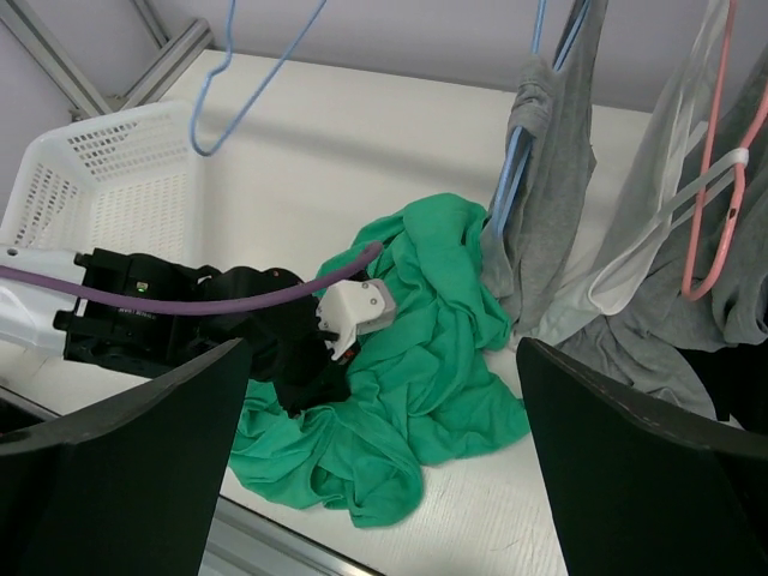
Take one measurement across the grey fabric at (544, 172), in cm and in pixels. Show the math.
Real span ≈ 27.3 cm
Edges: (510, 315), (577, 35)
Span in pixels = sqrt((577 - 510)^2 + (315 - 35)^2) = 288 px
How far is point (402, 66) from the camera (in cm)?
83.8
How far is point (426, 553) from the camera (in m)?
0.456
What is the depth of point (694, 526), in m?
0.065
